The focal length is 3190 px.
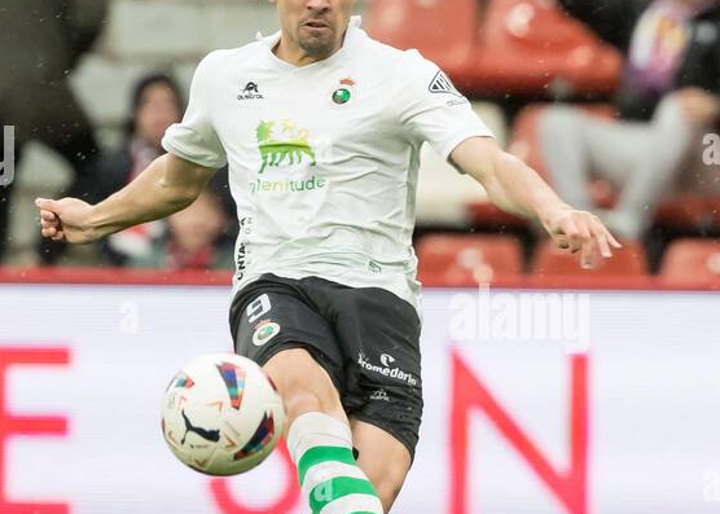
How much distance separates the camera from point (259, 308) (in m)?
8.31

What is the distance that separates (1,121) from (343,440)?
8.07 meters

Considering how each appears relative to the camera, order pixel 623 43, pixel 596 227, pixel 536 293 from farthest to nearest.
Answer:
pixel 623 43 > pixel 536 293 > pixel 596 227

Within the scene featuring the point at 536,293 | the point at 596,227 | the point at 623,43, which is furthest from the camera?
the point at 623,43

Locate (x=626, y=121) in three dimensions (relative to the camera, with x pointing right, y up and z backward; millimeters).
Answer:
(1310, 670, -15695)

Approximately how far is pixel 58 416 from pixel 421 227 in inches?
134

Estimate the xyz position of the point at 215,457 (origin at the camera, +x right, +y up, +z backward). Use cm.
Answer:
(-35, -49, -785)

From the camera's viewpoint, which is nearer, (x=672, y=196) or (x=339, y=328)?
(x=339, y=328)

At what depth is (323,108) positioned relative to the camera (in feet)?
27.6

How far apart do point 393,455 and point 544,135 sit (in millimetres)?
7498

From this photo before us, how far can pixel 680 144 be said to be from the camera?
1558cm

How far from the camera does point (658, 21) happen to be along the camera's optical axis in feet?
51.6

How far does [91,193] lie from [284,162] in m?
7.27

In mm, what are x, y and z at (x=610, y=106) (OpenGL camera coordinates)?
(1298, 779, -16529)

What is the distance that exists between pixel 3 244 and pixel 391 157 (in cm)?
751

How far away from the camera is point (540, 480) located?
1343cm

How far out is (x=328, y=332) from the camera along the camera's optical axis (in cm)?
833

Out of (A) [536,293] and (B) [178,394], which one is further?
(A) [536,293]

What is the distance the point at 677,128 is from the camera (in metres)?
15.6

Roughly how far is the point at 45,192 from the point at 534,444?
4.28 metres

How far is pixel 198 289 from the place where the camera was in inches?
545

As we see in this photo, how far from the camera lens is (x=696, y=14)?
15.6m

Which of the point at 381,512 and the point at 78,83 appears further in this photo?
the point at 78,83
